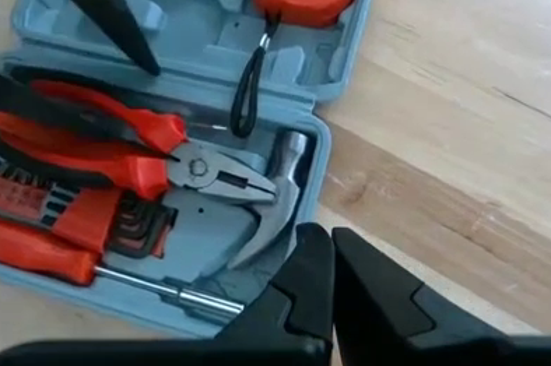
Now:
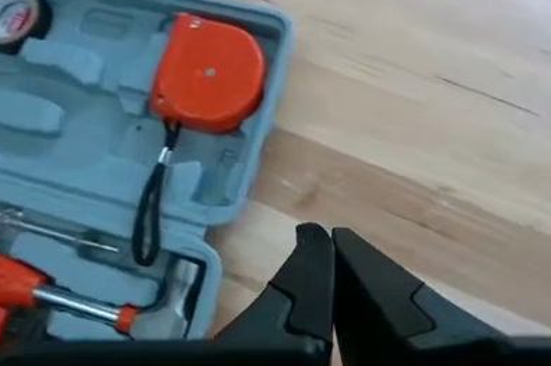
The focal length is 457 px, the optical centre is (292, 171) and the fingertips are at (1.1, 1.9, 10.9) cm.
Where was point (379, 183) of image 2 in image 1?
[428, 190]
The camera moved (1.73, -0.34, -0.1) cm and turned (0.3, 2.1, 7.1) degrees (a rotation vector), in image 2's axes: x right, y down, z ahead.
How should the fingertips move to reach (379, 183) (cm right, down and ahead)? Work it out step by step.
Match in image 1: (428, 190)
Lens distortion: small
With the camera's turn undone = (428, 190) rotated by (-0.3, -2.1, -7.1) degrees = (411, 176)
Parallax in x = 411 - 379 = 32 px
Pixels from centre = 411 - 292 = 119 px
Depth = (focal length * move right - pixels from centre * move ahead) / parallax = (457 * 1.73 - 119 * (-0.1)) / 32 = (790.61 - (-11.9)) / 32 = 802.51 / 32 = 25.1 cm
Right of the camera = (x - centre x) * depth / focal length = (379 - 292) * 25.1 / 457 = 4.8 cm
Down from the camera = (y - centre y) * depth / focal length = (183 - 171) * 25.1 / 457 = 0.7 cm
From the fingertips = (right, down, depth) - fingertips = (4.8, 0.7, 25.1) - (1.1, 1.9, 10.9) = (3.7, -1.2, 14.2) cm
Between the fingers? no
